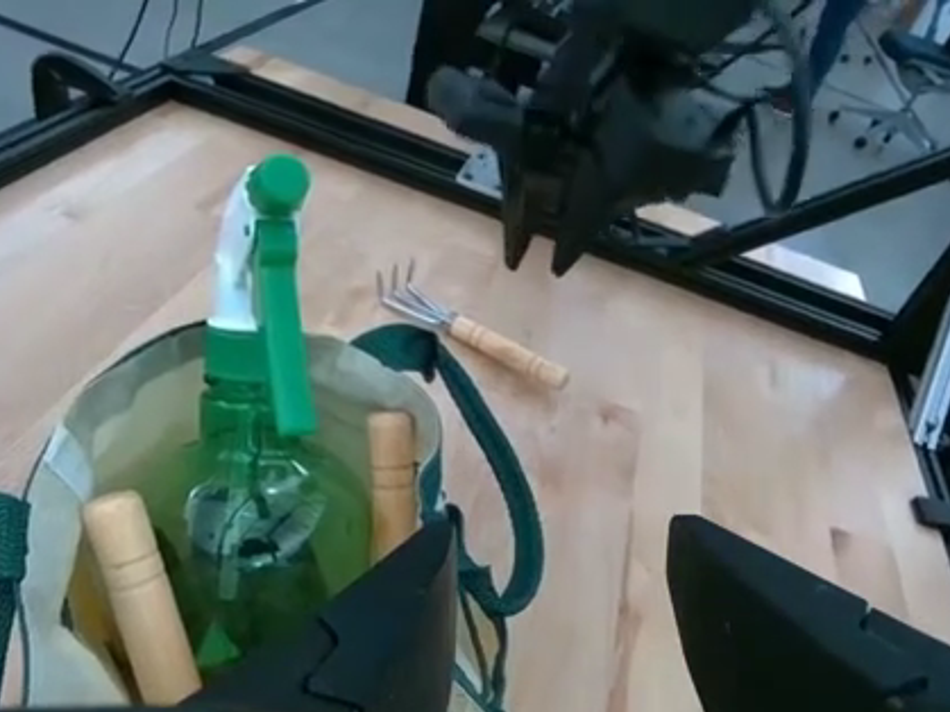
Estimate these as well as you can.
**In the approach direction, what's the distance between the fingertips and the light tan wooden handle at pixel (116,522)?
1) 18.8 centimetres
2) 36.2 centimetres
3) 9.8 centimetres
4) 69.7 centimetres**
3

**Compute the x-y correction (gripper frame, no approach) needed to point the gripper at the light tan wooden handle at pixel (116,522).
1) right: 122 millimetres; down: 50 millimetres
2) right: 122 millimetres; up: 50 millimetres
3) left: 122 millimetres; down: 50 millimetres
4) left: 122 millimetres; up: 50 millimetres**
3

